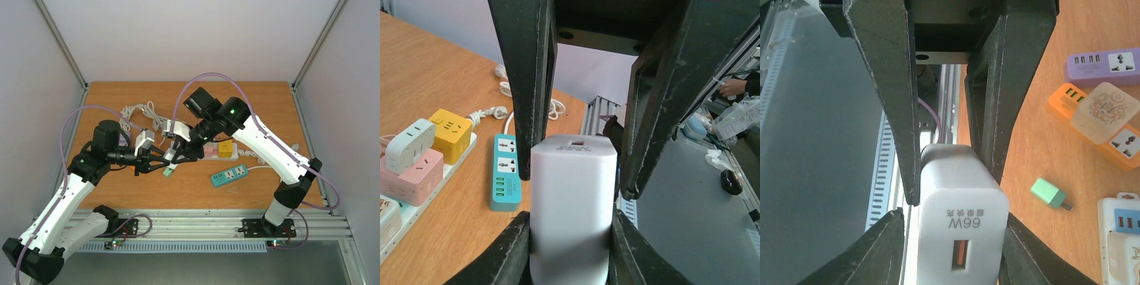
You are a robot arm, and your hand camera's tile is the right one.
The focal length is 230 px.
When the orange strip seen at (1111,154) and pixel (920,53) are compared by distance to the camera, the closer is pixel (920,53).
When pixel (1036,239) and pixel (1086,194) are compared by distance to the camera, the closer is pixel (1036,239).
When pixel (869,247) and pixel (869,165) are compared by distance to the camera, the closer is pixel (869,247).
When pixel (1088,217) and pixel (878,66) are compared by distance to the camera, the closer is pixel (878,66).
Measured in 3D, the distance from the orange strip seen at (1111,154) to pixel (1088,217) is 0.099 m.
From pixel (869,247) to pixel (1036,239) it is 0.047 m.
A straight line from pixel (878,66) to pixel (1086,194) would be 0.378 m long.
